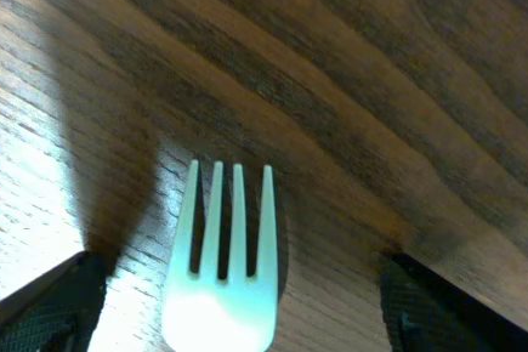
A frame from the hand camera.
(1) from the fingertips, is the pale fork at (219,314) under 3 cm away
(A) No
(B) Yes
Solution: (B)
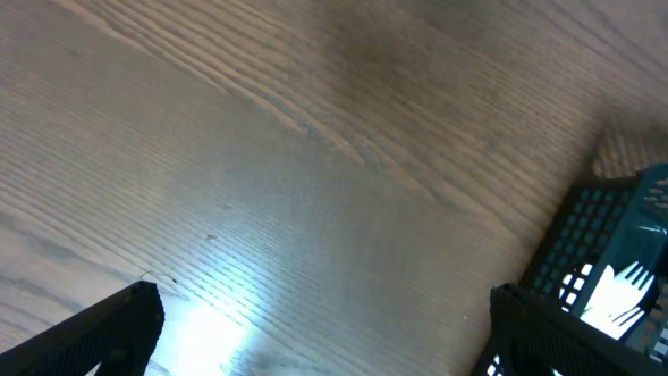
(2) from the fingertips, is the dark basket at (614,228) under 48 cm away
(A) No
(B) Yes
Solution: (B)
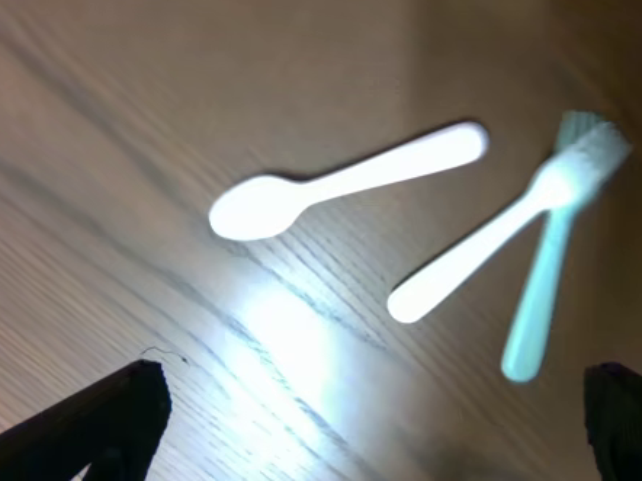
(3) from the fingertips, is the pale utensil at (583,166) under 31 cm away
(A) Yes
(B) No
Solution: (A)
